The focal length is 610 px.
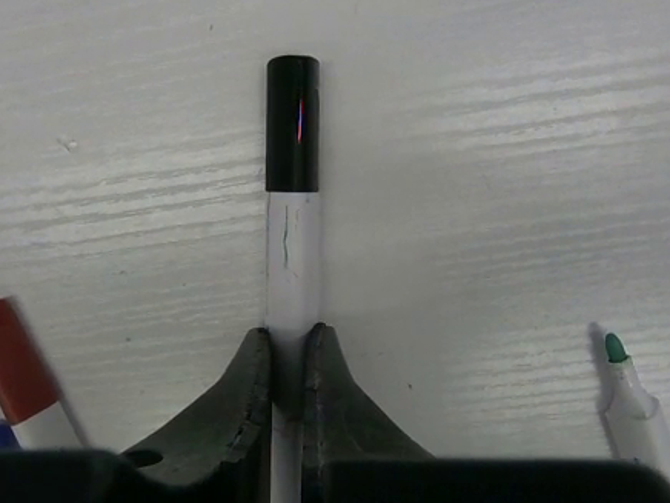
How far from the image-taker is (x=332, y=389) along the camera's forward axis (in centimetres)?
10.2

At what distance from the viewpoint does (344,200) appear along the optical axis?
145 mm

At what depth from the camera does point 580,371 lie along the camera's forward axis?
0.487 ft

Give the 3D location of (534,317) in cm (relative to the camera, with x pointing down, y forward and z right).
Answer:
(1.6, 14.7, 4.8)

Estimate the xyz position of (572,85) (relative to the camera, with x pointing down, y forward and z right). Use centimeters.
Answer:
(-3.8, 14.1, 5.4)

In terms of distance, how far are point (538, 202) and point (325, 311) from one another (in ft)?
0.186

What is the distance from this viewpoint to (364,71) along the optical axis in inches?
5.56

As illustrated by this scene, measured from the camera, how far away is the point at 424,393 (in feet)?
0.491

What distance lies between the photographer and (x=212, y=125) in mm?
143

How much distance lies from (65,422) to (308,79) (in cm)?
10.3

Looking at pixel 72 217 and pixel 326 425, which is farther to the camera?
pixel 72 217

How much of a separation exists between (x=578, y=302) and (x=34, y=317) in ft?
0.439

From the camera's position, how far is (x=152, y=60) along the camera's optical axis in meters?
0.142

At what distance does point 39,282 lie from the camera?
0.485 feet

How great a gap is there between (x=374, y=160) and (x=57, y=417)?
0.330 feet

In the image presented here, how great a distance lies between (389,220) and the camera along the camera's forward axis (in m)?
0.145

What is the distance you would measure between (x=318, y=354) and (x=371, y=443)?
4.4 cm

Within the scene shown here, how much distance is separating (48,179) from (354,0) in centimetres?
8.4

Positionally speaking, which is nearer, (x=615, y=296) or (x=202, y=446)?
(x=202, y=446)

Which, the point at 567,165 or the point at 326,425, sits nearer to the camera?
the point at 326,425

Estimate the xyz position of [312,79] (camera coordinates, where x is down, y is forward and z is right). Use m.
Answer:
(-0.038, 0.136, -0.005)
